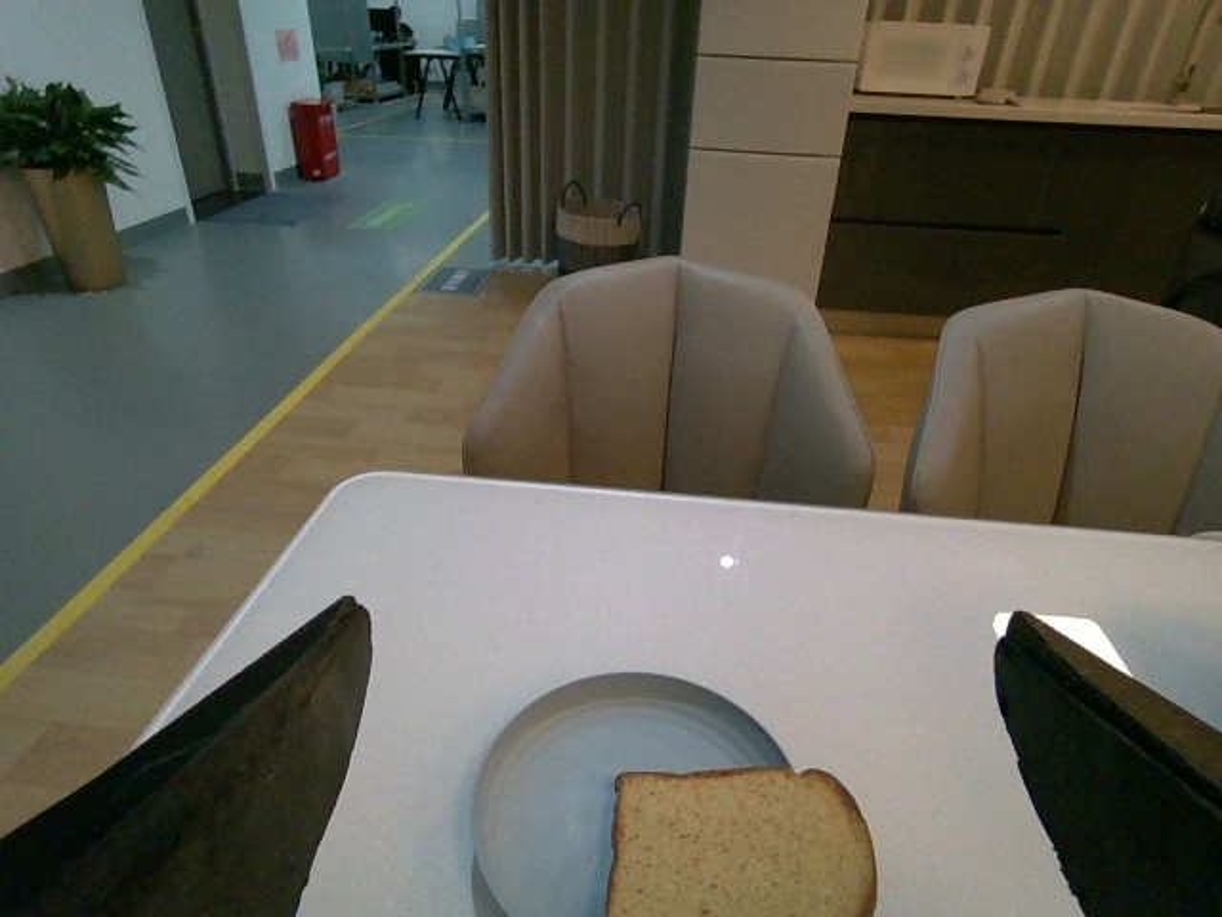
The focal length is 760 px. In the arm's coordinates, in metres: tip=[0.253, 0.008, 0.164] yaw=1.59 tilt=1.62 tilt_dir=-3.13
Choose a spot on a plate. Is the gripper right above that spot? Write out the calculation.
Plate: pixel (556, 767)
Where the gripper would land: below the picture
Offset right in the picture ≈ -0.032 m
Offset up in the picture ≈ 0.270 m
Picture right, in the arm's axes = (cos(yaw), sin(yaw)) = (cos(1.59), sin(1.59)) = (-0.019, 1.000)
Picture up, in the arm's axes = (-sin(yaw), cos(yaw)) = (-1.000, -0.019)
Move = offset right · picture right + offset up · picture up = -0.032 · (-0.019, 1.000) + 0.270 · (-1.000, -0.019) = (-0.269, -0.037) m
Goal = tip + move = (0.253, 0.008) + (-0.269, -0.037) = (-0.016, -0.029) m
Length of the move = √((-0.269)² + (-0.037)²) = 0.272 m
Lined up (within 0.02 m)? 0.272 ≥ 0.02, so no
